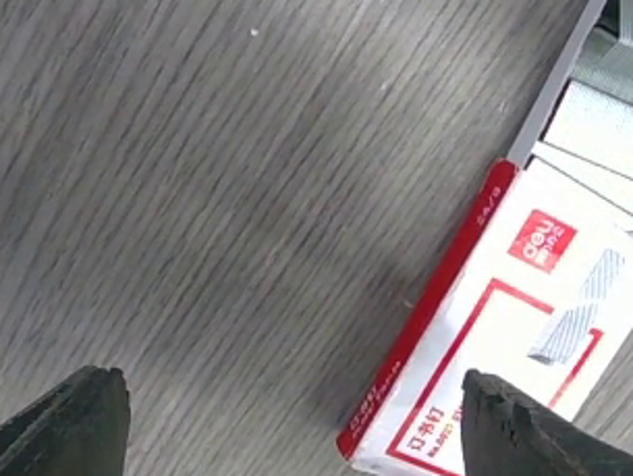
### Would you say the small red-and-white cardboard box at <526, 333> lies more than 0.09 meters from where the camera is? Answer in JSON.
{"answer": true}

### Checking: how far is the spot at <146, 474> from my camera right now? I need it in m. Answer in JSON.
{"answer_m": 0.172}

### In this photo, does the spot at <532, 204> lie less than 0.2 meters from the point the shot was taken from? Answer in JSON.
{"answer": true}

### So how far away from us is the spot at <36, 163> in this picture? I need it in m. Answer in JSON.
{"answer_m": 0.151}

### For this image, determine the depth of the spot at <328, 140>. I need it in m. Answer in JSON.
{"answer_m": 0.156}

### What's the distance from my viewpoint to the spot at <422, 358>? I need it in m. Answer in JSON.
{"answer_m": 0.159}

